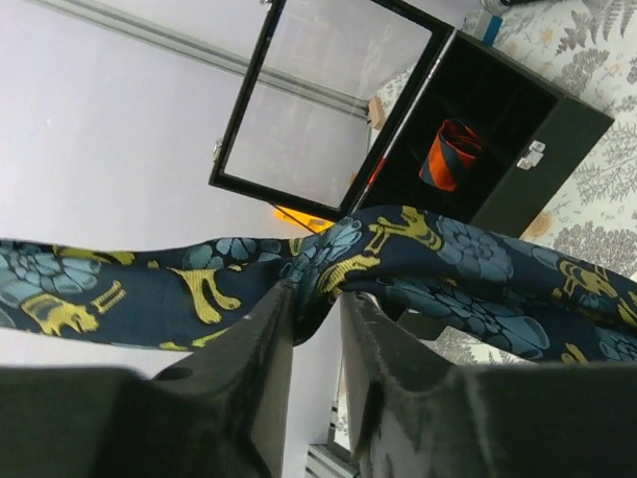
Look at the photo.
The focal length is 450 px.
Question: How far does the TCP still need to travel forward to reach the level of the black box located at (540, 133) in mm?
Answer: around 281 mm

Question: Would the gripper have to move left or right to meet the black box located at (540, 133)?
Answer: right

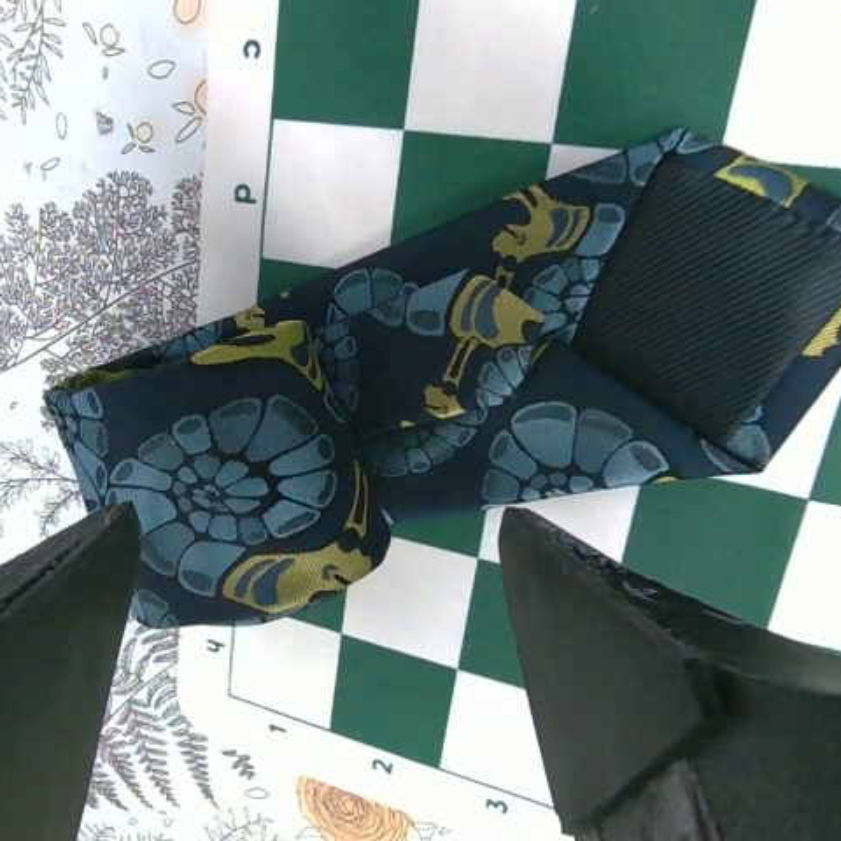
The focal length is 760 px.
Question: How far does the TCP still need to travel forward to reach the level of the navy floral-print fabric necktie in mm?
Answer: around 50 mm

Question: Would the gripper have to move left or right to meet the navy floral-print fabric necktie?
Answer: right

